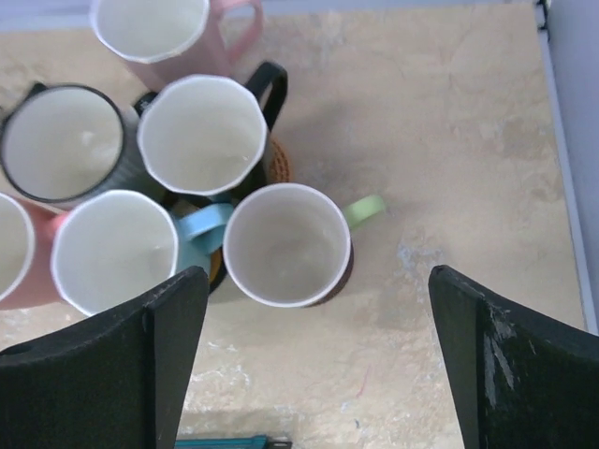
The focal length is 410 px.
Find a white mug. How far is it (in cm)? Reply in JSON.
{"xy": [124, 245], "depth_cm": 27.9}
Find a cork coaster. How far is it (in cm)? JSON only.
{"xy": [281, 173], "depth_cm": 37.6}
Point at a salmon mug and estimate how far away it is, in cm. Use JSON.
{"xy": [159, 33], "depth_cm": 28.6}
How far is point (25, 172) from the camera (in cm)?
28.4
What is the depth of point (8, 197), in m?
0.27
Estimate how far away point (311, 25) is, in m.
0.41
